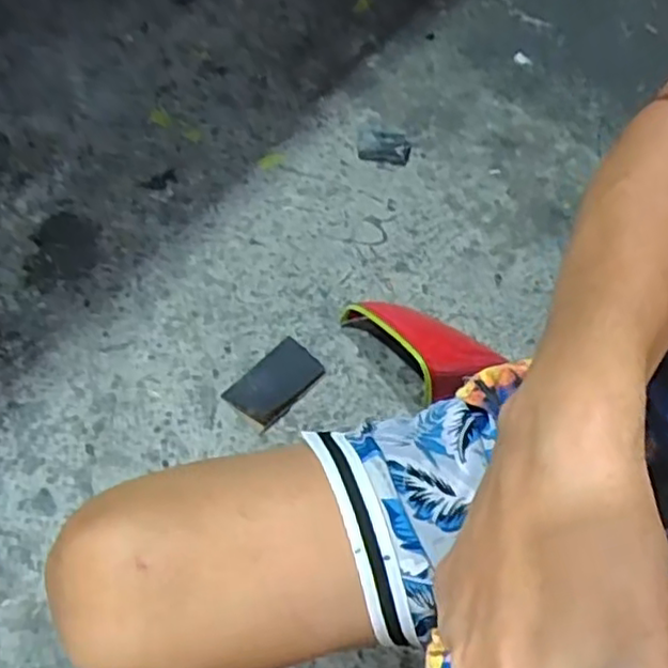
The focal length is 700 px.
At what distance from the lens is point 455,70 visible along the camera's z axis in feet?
3.81

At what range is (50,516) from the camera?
0.79m

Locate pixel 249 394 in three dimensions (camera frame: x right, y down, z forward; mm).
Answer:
(-103, 74, 855)

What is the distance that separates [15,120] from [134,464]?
23.02 inches

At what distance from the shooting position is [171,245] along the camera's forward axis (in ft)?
3.18

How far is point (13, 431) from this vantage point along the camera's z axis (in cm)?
83.2

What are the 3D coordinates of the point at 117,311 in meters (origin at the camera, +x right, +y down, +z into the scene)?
(-0.284, -0.029, 0.917)

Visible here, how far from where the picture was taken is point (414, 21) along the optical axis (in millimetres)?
1200

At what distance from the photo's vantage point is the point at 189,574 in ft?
1.20

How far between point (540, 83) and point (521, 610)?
1.05 meters

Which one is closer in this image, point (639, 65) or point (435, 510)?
point (435, 510)

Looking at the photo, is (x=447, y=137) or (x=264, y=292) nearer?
(x=264, y=292)

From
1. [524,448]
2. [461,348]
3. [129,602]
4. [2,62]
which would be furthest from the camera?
[2,62]

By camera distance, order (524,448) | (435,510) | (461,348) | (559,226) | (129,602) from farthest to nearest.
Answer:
(559,226) > (461,348) > (435,510) > (129,602) > (524,448)

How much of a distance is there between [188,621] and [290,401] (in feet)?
1.63

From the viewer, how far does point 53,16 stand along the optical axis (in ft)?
3.85

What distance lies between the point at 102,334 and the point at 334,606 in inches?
23.91

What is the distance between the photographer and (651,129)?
1.074 feet

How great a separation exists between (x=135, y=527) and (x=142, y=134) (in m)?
0.83

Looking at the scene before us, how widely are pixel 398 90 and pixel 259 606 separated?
0.92 meters

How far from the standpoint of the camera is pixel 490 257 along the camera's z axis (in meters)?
0.97

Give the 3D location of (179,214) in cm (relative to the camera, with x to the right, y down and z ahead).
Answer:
(-22.1, -17.1, 100.1)
